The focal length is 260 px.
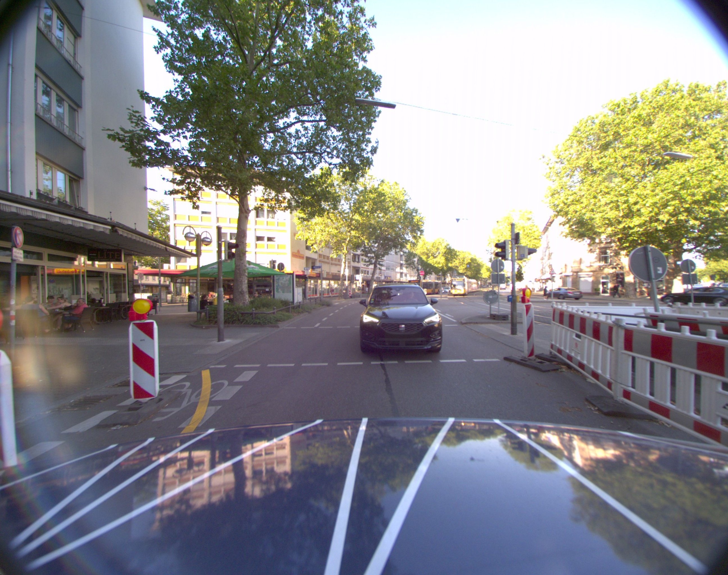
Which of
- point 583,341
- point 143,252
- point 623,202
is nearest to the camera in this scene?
point 583,341

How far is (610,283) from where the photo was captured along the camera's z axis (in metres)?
38.0

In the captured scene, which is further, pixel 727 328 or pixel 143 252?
pixel 143 252

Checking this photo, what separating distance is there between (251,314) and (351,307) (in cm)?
1080

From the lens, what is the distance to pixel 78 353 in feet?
22.0

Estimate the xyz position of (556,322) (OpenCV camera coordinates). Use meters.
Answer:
(3.64, 0.62, 4.86)

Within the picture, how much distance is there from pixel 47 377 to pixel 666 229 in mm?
43239

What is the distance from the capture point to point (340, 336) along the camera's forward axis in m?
8.67

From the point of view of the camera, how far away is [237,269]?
463 inches

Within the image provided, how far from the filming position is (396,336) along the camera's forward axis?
5.53 m

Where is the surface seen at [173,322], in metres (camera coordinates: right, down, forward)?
(-9.27, 1.56, 12.37)

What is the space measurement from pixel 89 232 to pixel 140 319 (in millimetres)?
7672

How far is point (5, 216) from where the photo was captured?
231 inches

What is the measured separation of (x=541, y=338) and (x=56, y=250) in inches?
650

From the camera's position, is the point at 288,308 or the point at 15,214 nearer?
the point at 15,214

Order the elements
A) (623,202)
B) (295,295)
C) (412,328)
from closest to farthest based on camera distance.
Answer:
(412,328), (295,295), (623,202)

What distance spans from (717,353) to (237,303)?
42.1 ft

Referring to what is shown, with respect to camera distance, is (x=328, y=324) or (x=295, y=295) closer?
(x=328, y=324)

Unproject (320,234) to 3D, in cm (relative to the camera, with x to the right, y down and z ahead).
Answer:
(-528, -654, 3002)

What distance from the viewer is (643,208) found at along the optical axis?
22588 millimetres

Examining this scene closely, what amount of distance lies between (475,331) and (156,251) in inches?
639

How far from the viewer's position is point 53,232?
28.4ft

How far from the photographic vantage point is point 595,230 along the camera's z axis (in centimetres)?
2665
